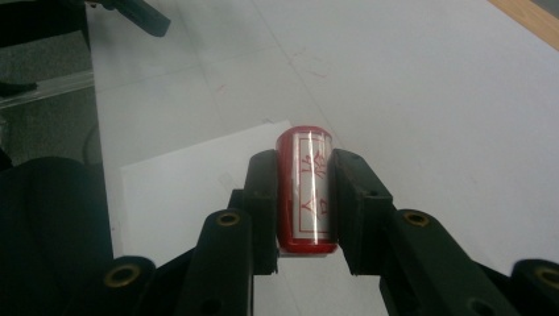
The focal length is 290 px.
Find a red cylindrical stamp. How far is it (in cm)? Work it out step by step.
Location: (303, 146)
Opposite edges: (305, 126), (307, 253)
Apparent span = √((307 − 305)² + (253 − 126)²) = 127 px
Real span ≈ 4.0 cm
Depth = focal length × real span ÷ apparent span = 290 × 4.0 ÷ 127 = 9.1 cm
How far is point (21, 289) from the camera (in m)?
0.26
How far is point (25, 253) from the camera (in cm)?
27.9
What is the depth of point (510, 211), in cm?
22.7
